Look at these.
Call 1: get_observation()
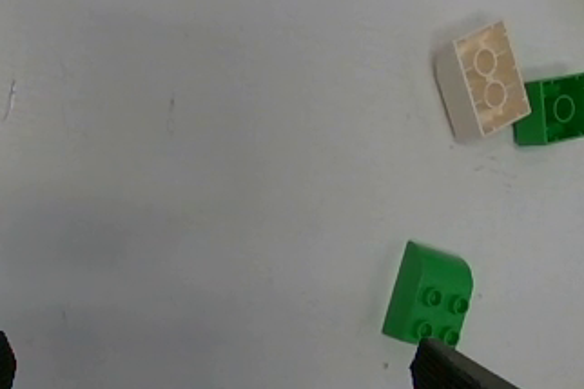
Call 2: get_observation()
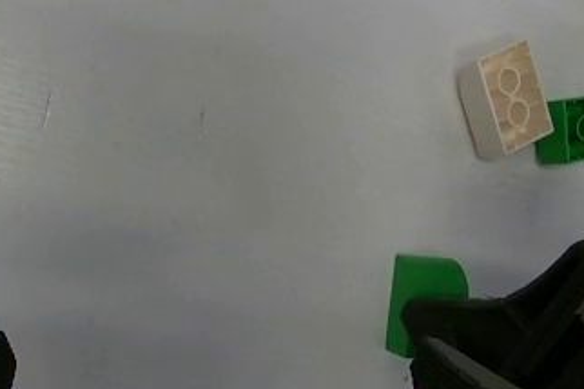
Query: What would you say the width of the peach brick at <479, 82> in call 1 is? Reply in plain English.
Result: Looks like 1.4 inches.
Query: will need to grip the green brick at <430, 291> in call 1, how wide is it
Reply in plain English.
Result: Looks like 1.4 inches.
